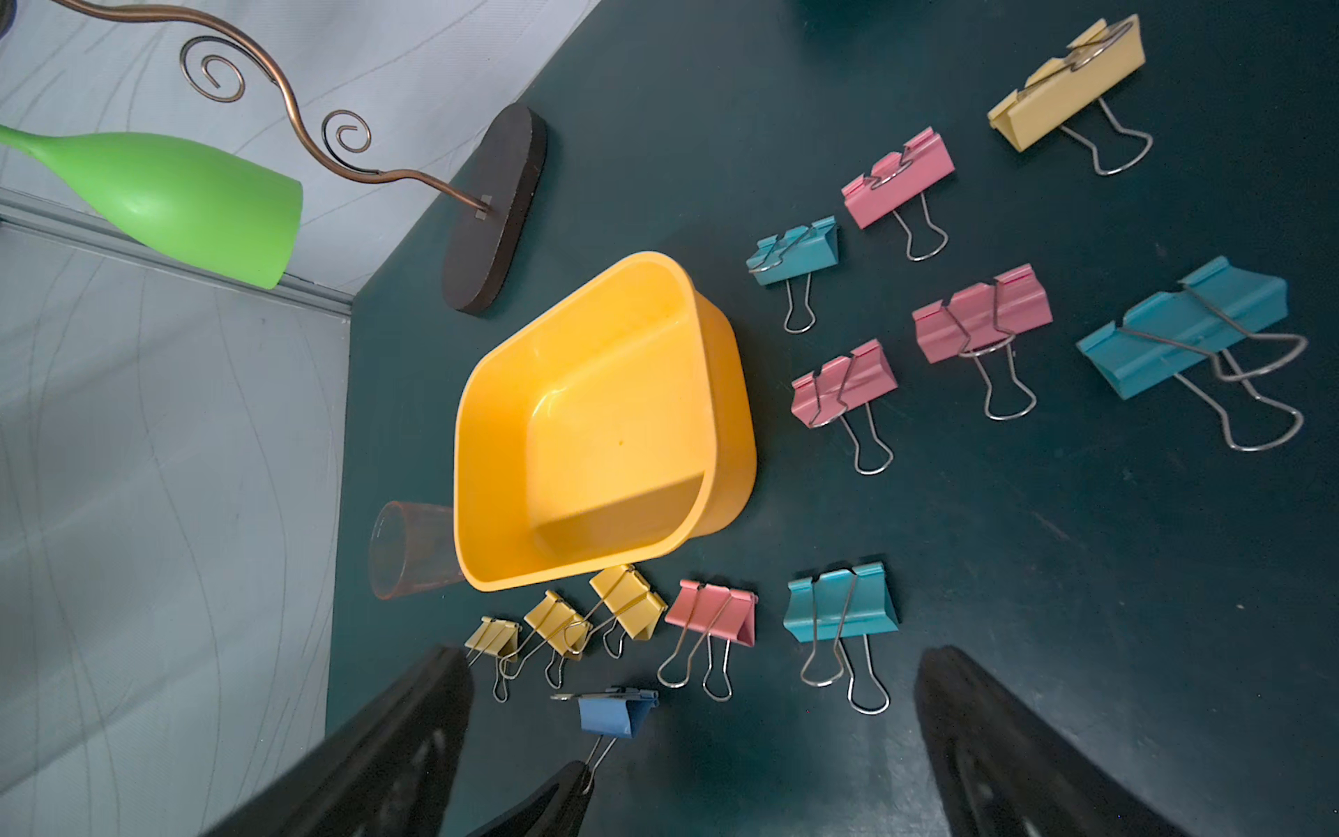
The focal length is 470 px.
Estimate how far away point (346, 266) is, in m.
0.736
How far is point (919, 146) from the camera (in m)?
0.246
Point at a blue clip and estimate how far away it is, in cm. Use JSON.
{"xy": [792, 254], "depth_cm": 27.4}
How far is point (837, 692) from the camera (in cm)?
23.3
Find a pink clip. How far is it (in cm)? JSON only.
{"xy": [913, 169], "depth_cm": 24.4}
